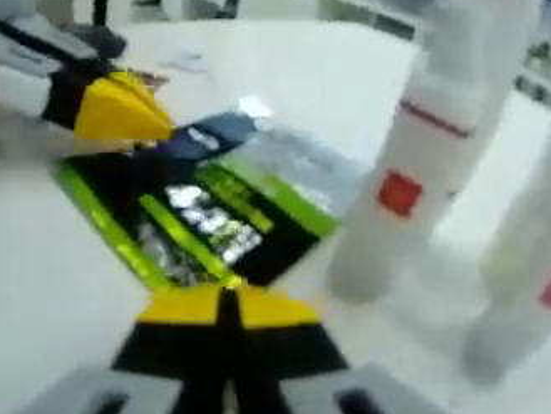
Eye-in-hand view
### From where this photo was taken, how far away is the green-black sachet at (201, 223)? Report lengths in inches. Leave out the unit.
6.6

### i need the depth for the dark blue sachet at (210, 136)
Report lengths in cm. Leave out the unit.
23.5

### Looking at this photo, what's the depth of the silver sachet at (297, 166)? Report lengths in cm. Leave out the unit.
23.4

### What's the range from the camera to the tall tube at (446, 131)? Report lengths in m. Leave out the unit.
0.103

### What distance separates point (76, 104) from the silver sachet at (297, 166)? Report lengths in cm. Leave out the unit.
14.3

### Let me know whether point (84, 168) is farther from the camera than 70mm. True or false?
true

